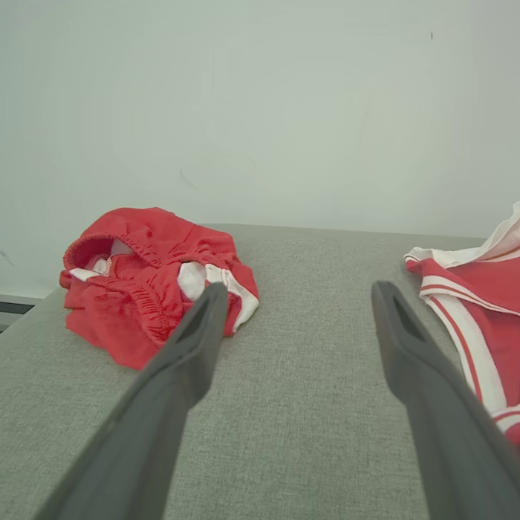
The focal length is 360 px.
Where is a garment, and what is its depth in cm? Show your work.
Pixel: (143, 261)
Opposite edges: (71, 310), (234, 249)
Apparent size = sqrt((234 - 71)^2 + (310 - 249)^2) = 174 px
Real size ≈ 15.5 cm
Depth = focal length * real size / apparent size = 360 * 15.5 / 174 = 32.1 cm
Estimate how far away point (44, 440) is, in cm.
22.0
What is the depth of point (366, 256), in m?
0.40
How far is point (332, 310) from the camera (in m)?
0.31
